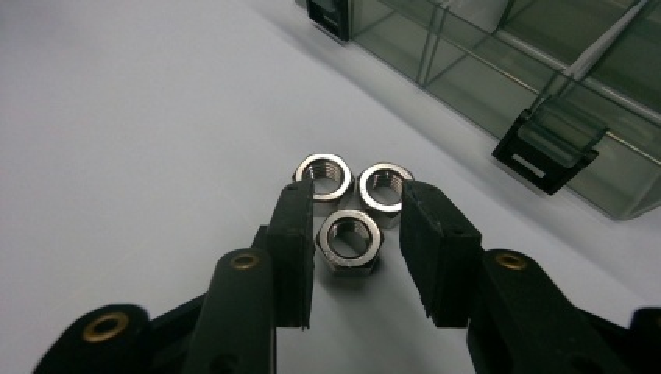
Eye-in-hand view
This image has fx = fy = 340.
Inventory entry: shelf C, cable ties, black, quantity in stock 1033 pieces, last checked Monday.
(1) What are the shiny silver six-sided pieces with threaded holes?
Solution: Metal hex nuts
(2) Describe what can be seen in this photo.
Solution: Three silver hex nuts sit close together on a plain, pale surface, with the black jaws of a gripper reaching in from the bottom. A see-through plastic box with dividers and black latches is in the upper right corner.
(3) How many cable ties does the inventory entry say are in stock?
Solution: 1033 pieces
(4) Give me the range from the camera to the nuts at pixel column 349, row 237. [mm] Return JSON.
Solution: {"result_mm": 110}
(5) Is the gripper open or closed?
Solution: Open
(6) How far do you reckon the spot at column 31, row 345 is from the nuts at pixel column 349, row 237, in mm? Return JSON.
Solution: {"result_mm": 109}
